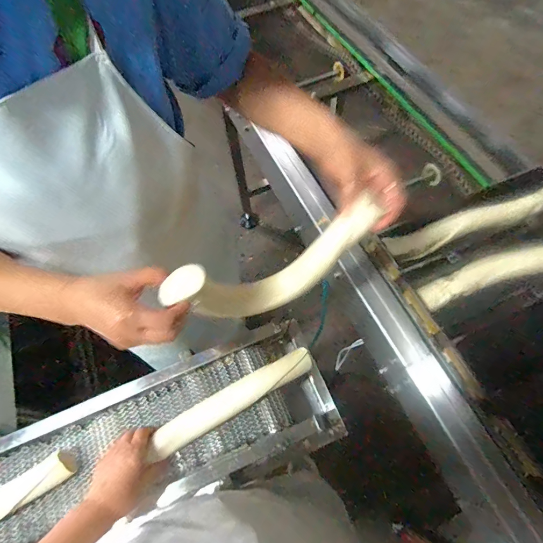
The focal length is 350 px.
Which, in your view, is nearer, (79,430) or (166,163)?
(166,163)

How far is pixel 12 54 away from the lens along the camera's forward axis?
0.351 meters

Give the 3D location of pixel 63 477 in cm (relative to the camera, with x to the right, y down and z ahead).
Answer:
(-34.9, 34.4, 57.8)

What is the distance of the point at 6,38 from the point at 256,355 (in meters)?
0.557

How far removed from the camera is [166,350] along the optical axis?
2.356ft

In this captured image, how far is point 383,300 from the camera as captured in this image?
628 millimetres

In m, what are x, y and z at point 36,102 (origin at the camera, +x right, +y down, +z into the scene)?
(-0.233, -0.168, 0.343)

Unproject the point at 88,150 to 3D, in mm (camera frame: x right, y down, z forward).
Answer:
(-208, -137, 393)

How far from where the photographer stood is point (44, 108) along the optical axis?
34.9 cm

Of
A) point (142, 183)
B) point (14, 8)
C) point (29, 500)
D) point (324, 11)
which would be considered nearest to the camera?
point (14, 8)

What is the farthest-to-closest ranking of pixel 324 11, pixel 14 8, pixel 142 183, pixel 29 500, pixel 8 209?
pixel 324 11, pixel 29 500, pixel 142 183, pixel 8 209, pixel 14 8

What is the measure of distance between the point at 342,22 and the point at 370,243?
3.823 feet

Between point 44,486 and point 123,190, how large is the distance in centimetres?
49.7

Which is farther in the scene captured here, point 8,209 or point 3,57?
point 8,209

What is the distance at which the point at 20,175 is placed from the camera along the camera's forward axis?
383mm

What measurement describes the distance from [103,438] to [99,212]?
40.9 cm

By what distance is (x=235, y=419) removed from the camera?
24.13 inches

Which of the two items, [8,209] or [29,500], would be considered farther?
[29,500]

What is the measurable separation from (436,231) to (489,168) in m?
0.924

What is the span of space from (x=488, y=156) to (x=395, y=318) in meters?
1.105

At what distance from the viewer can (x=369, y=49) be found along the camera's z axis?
139.5cm

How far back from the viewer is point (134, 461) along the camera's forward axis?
514 mm

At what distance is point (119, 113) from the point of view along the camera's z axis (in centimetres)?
40.2
